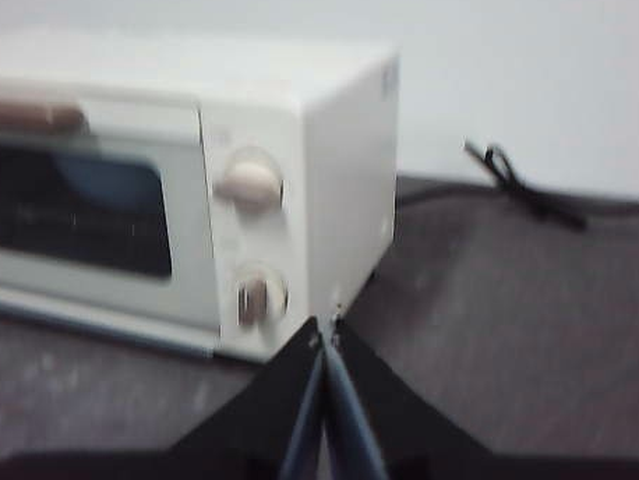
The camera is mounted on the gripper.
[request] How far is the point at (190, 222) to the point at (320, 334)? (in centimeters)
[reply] I get 28.1 centimeters.
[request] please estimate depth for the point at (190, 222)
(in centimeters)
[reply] Somewhere near 38.9 centimeters.
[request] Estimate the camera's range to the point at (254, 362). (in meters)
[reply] Its depth is about 0.456 meters.
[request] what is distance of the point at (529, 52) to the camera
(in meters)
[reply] The camera is 0.698 meters from the point at (529, 52).
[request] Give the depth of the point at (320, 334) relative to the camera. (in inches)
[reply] 4.7 inches or so.
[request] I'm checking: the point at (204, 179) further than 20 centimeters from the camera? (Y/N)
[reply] Y
